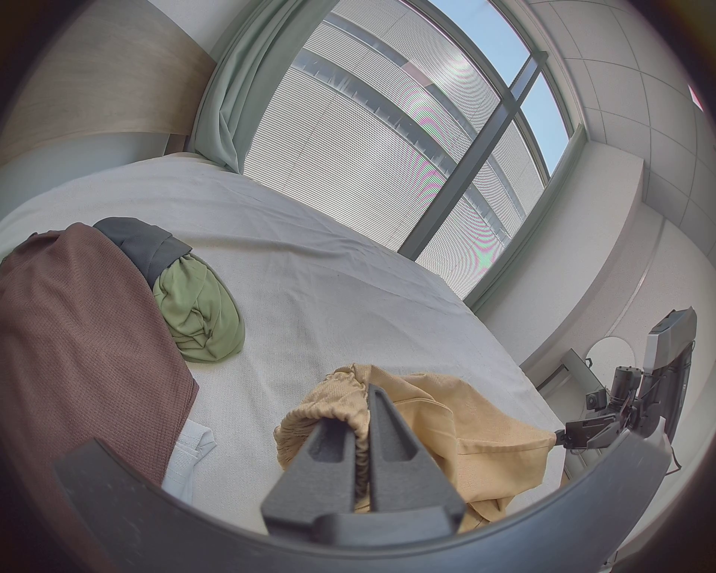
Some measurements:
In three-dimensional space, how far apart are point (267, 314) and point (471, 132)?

176.5 centimeters

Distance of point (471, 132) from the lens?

108.5 centimeters

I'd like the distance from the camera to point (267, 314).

26.8 centimeters

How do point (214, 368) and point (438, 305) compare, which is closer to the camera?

point (214, 368)

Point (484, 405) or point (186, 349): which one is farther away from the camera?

point (484, 405)

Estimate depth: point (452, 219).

137.1 centimeters

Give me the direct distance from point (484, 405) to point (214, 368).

38.0 centimeters

